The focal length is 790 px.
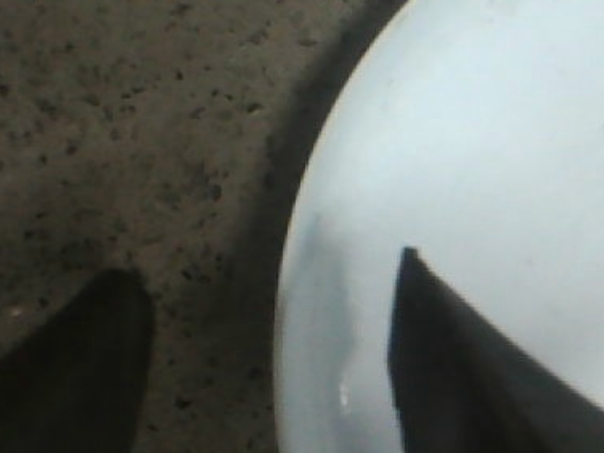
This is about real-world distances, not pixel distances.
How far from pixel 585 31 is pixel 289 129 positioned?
0.065 metres

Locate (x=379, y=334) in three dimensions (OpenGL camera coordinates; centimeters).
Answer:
(1.4, -1.9, -14.4)

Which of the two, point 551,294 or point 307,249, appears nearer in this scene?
point 307,249

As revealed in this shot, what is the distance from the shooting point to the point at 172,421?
140 millimetres

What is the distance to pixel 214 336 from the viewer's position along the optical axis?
0.468 ft

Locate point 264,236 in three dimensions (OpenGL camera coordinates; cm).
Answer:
(-0.7, -0.2, -14.6)

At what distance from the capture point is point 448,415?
103 mm

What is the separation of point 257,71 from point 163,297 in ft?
0.150

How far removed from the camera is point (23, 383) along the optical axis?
8.8 cm

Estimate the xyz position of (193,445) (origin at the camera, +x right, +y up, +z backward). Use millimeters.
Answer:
(-19, -38, -141)

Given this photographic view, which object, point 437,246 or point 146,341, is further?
point 437,246

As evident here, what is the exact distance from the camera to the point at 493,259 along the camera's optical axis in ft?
0.505

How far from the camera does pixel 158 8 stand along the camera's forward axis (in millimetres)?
144

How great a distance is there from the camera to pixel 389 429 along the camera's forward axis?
0.143 meters

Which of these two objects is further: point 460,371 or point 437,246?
point 437,246

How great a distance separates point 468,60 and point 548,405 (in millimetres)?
81

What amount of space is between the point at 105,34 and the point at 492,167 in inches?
3.08

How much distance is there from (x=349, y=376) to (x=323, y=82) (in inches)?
2.16

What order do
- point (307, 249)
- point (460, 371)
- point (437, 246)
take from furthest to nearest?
point (437, 246), point (307, 249), point (460, 371)

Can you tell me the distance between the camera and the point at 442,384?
0.106 meters

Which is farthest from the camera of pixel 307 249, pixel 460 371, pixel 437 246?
pixel 437 246

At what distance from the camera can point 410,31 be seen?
137mm
